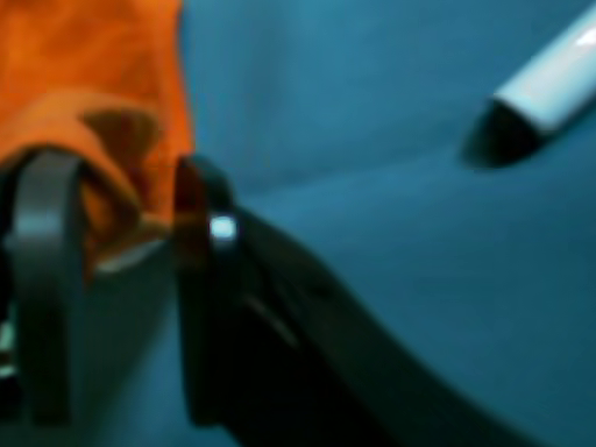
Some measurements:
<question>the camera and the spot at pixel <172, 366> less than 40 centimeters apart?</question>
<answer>yes</answer>
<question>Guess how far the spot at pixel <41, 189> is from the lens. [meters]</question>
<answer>0.085 meters</answer>
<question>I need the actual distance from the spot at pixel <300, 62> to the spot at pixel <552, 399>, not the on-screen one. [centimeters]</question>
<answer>12.2 centimeters</answer>
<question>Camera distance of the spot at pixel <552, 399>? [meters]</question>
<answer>0.181 meters</answer>
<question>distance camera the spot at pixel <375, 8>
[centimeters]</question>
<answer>21.6 centimeters</answer>
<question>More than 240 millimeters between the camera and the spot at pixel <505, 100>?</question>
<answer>no</answer>
